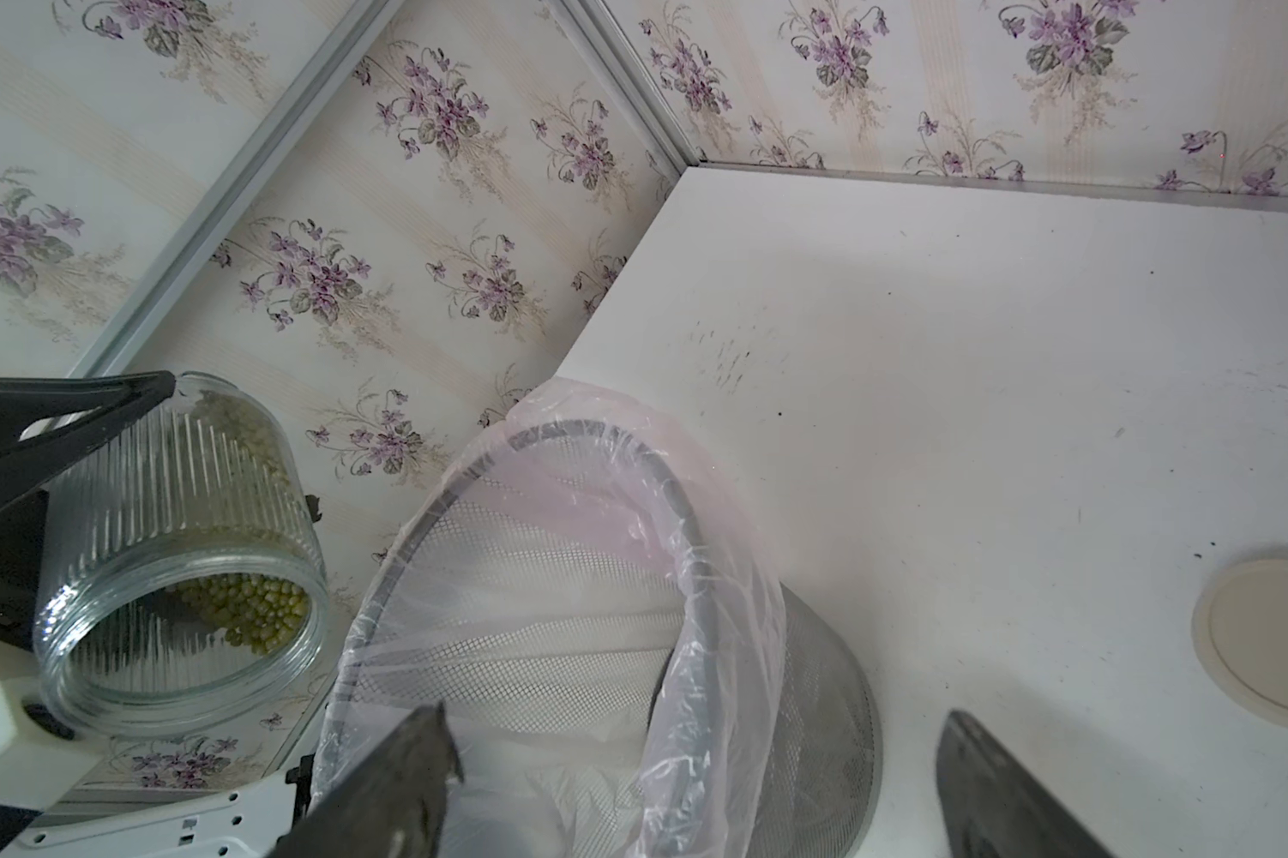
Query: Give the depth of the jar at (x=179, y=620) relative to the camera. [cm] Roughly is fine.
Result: about 21 centimeters
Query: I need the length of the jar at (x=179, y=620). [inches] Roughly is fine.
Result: about 4 inches
